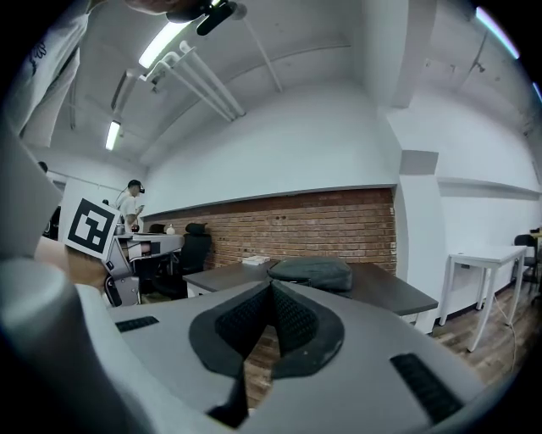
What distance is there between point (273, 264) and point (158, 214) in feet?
9.851

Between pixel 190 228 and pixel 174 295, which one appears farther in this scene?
pixel 190 228

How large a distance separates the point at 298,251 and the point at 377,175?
3.261 ft

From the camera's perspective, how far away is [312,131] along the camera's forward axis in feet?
3.905

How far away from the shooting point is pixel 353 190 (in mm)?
1077

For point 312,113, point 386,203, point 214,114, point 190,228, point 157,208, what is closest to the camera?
point 386,203

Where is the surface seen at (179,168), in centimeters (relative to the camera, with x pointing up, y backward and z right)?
(96.0, -211.7, -178.4)

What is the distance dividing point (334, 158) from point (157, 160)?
4.561 meters

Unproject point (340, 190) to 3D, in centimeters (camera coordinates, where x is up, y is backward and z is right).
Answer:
(25.7, -112.4, 66.6)

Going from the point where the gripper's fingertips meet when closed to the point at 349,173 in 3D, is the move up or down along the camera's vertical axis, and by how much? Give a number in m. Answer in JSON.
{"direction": "up", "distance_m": 0.439}

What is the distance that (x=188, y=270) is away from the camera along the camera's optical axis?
107.9 cm

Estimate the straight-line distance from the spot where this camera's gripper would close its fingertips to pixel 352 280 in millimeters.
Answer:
731

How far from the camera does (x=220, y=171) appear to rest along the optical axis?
1601 mm

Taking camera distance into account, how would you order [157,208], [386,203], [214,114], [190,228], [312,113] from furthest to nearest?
[157,208]
[214,114]
[190,228]
[312,113]
[386,203]

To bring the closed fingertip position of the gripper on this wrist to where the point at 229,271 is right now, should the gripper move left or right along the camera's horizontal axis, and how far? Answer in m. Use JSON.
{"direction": "left", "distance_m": 0.275}

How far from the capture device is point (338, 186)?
1019mm

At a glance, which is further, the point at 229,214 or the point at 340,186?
the point at 229,214

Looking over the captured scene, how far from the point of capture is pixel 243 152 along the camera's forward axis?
1500mm

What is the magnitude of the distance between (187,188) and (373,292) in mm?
2456

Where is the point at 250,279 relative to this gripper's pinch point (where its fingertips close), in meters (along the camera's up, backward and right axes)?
(-0.309, -0.595, -0.114)

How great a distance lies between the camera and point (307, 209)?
1.224m

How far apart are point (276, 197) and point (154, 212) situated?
9.553 ft

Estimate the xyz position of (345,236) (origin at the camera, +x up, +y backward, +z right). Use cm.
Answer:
(-16.9, -105.1, 67.2)

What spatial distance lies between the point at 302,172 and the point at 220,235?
123.8cm

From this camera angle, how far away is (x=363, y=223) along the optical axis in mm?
1004

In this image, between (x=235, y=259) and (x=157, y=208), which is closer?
(x=235, y=259)

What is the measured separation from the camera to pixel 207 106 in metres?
1.719
